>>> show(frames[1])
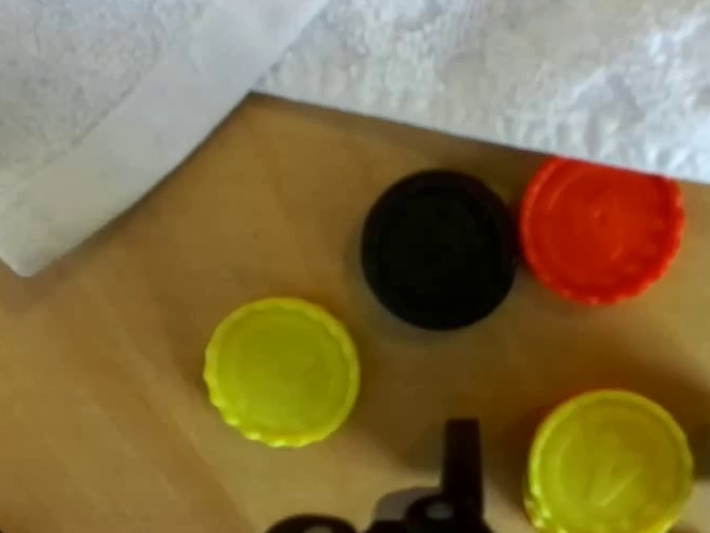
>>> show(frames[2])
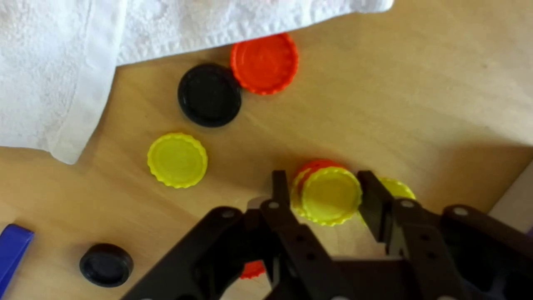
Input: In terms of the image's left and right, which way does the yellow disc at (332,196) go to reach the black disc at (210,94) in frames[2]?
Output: left
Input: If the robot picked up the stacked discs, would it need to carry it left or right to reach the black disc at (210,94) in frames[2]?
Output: left
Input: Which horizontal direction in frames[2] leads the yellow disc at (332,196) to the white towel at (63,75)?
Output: left
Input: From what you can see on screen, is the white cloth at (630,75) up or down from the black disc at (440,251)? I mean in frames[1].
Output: up
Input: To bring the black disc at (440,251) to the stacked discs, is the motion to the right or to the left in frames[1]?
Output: right
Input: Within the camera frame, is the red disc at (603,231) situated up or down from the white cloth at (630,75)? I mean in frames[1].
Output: down
